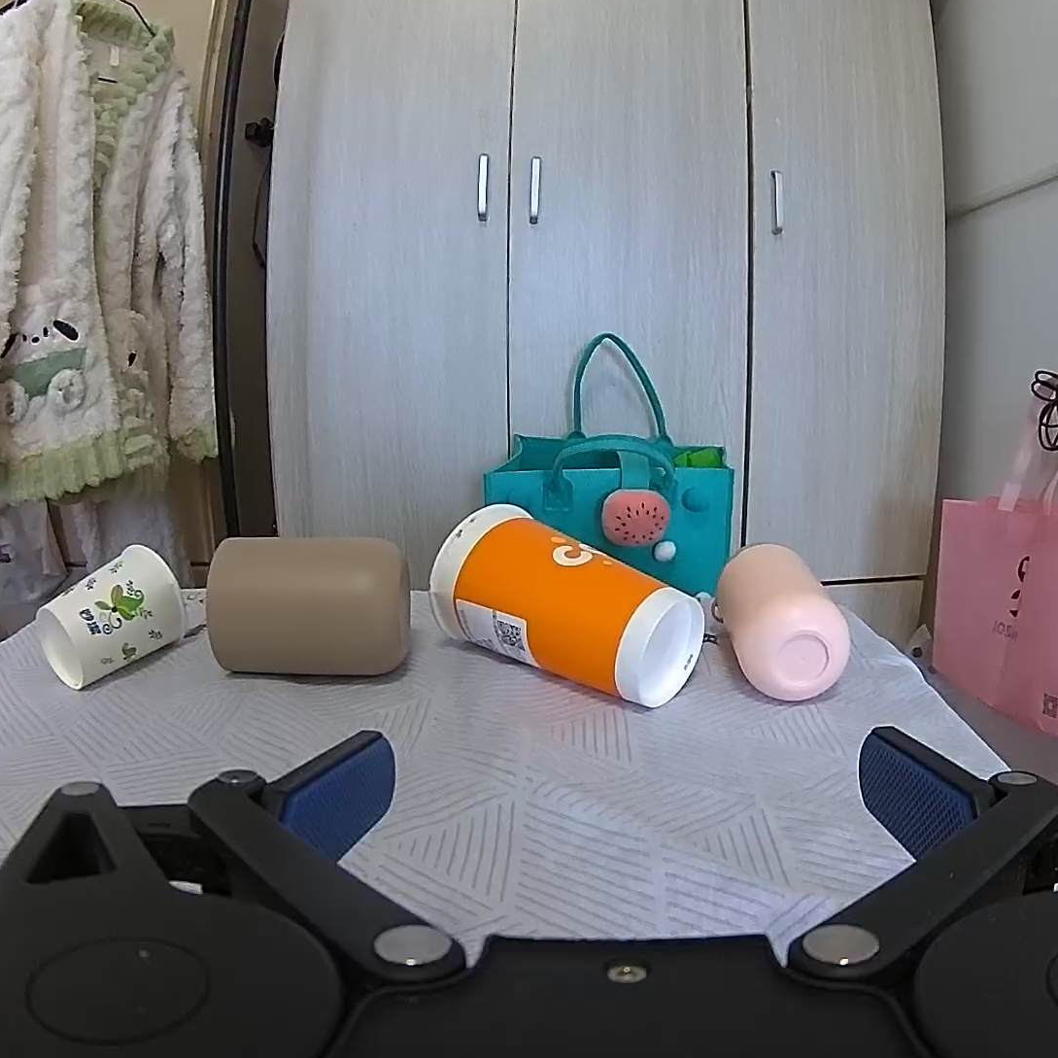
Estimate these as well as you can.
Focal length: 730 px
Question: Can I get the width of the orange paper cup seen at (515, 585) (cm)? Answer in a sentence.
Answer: The physical width of the orange paper cup seen at (515, 585) comes out to 6.7 cm.

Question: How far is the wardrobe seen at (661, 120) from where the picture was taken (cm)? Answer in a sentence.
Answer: The distance from the camera to the wardrobe seen at (661, 120) is 89.8 cm.

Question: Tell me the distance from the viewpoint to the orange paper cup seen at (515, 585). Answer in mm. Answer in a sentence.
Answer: The orange paper cup seen at (515, 585) sits 370 mm from the camera.

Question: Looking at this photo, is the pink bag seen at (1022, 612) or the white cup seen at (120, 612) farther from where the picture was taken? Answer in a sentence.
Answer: Comparing how far the pink bag seen at (1022, 612) and the white cup seen at (120, 612) are from the camera, the farther is the pink bag.

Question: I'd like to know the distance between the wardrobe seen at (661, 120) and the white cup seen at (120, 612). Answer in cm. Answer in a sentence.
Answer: The actual distance between the wardrobe seen at (661, 120) and the white cup seen at (120, 612) is close to 93.9 cm.

